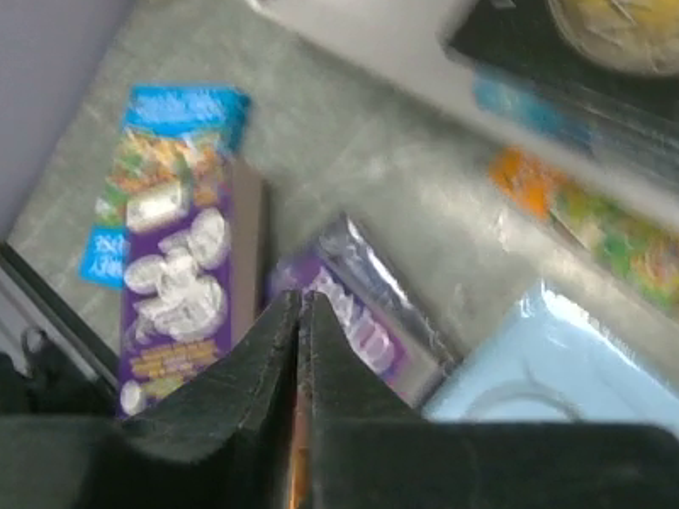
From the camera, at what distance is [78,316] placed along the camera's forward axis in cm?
66.2

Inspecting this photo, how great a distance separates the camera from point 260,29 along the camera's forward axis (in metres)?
0.625

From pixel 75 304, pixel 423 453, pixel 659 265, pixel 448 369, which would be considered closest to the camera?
pixel 423 453

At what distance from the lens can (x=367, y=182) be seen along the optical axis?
525mm

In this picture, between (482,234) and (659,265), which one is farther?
(482,234)

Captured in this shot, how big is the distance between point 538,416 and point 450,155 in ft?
0.638

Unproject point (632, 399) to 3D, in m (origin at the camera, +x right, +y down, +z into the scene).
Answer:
(0.167, 0.082, 0.385)

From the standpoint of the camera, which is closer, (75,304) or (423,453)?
(423,453)

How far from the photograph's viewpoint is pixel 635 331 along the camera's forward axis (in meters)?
0.403

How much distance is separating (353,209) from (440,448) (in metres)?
0.492

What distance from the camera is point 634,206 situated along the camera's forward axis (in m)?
0.363

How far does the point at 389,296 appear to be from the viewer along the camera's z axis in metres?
0.471

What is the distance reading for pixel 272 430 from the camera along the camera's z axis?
0.079 m

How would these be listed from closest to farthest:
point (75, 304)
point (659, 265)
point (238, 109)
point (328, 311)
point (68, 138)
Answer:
point (328, 311), point (659, 265), point (238, 109), point (75, 304), point (68, 138)

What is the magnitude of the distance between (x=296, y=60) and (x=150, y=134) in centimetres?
15.9

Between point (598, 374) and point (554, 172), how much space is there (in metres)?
0.125

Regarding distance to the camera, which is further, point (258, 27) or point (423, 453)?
point (258, 27)

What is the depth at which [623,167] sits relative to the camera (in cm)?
34.5

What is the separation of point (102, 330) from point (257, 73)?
11.23 inches

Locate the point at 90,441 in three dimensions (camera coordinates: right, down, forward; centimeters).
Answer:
(-1.3, 1.0, 3.4)

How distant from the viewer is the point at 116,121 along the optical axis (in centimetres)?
70.3

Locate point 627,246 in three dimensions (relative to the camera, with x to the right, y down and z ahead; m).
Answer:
(0.166, -0.005, 0.388)

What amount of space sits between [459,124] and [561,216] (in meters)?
0.122
